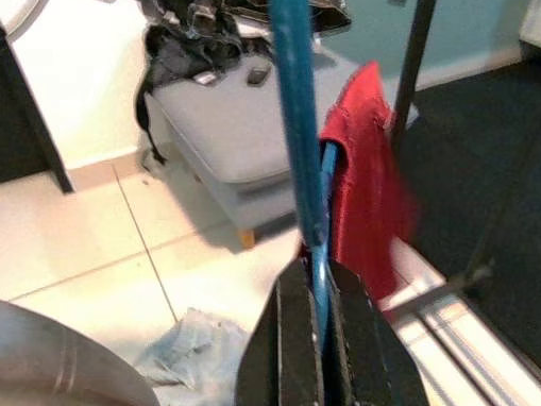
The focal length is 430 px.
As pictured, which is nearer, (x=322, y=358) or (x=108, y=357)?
(x=322, y=358)

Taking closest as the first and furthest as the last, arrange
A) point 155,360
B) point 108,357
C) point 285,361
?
point 285,361
point 108,357
point 155,360

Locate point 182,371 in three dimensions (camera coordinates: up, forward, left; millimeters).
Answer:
(-348, 880, 182)

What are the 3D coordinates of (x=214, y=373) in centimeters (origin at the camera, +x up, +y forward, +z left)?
(-35.1, 87.6, 11.5)

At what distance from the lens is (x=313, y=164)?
0.236 feet

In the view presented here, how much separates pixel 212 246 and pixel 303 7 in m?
1.13

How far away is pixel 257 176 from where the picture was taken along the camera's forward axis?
880 mm

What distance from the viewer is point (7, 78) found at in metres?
1.10

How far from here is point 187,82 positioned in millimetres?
1096

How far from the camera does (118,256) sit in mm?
1126

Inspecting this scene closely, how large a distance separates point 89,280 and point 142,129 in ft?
1.45

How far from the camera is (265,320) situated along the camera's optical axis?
3.12 inches

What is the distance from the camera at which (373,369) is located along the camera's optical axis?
70mm

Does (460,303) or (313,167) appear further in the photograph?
(460,303)

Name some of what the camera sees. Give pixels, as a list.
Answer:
- blue hanger (296,124)

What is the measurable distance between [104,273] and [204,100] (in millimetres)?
499

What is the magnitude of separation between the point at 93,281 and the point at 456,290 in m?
0.84

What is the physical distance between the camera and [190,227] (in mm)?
1212
